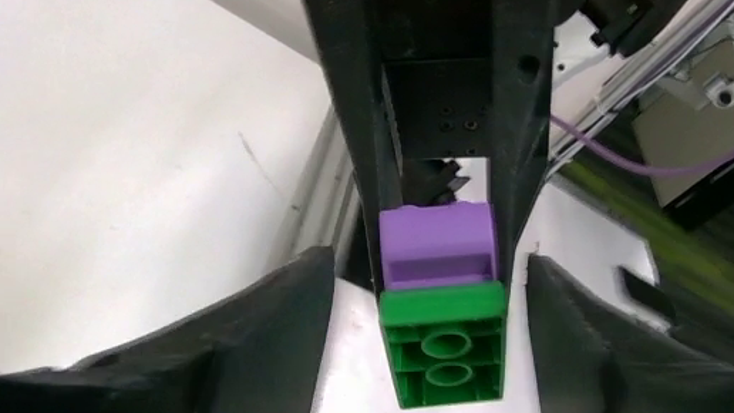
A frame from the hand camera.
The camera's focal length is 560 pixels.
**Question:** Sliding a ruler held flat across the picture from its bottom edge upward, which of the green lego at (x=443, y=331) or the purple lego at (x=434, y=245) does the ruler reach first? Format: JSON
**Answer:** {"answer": "the green lego"}

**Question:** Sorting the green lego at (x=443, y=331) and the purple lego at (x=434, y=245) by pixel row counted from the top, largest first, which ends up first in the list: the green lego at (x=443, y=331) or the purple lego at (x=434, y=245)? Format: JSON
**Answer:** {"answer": "the green lego"}

